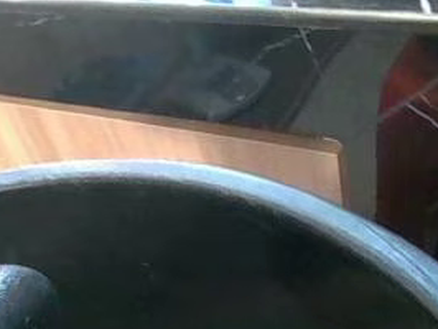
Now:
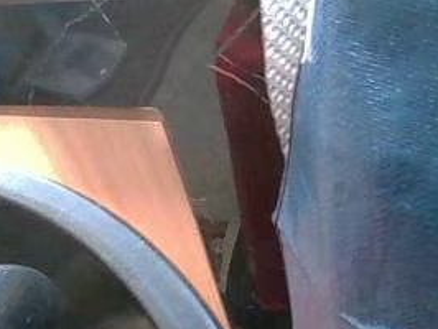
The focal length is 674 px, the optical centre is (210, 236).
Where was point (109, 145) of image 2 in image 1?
[275, 171]
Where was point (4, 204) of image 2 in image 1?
[278, 221]
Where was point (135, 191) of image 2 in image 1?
hidden
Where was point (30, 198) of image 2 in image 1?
[313, 218]
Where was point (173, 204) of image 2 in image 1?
hidden
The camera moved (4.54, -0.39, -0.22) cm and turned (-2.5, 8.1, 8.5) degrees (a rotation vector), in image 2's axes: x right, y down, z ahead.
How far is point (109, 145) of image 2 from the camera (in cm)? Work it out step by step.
Match in image 1: (275, 171)
Lens distortion: small
Without the rotation = (275, 171) rotated by (2.5, -8.1, -8.5) degrees = (167, 140)
Shift in x = 167 − 109 = 58 px
Pixels from centre = 167 − 210 = -43 px
Depth = (focal length × move right − pixels from centre × move ahead) ÷ shift = (674 × 4.54 − (-43) × (-0.22)) ÷ 58 = (3059.96 − 9.46) ÷ 58 = 3050.5 ÷ 58 = 52.6 cm
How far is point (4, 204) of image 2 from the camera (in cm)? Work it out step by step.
Match in image 1: (278, 221)
Lens distortion: small
Without the rotation = (278, 221) rotated by (2.5, -8.1, -8.5) degrees = (178, 189)
Shift in x = 178 − 4 = 174 px
Pixels from centre = 178 − 210 = -32 px
Depth = (focal length × move right − pixels from centre × move ahead) ÷ shift = (674 × 4.54 − (-32) × (-0.22)) ÷ 174 = (3059.96 − 7.04) ÷ 174 = 3052.92 ÷ 174 = 17.5 cm
